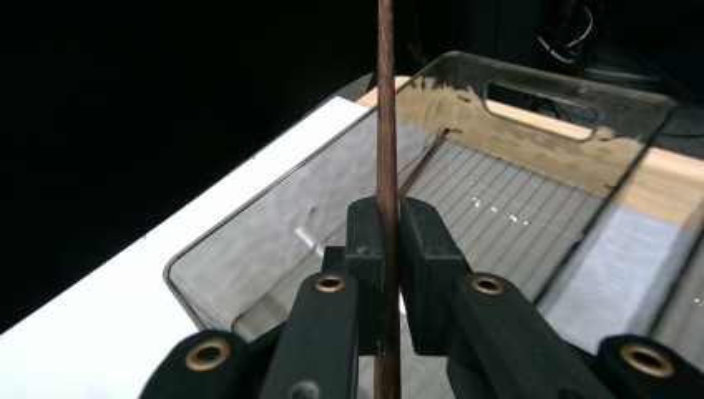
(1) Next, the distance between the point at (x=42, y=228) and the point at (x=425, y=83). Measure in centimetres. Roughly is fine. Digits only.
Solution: 46
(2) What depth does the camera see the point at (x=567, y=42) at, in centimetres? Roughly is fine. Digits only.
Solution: 128
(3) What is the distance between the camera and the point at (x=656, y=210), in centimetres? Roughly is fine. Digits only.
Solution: 24
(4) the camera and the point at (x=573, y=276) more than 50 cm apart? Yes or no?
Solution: No.
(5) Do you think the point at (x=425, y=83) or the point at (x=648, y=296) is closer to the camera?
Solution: point at (x=648, y=296)
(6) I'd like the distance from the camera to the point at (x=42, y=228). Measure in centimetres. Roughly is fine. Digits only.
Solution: 42
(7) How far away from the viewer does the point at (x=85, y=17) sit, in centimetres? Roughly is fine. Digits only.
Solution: 39
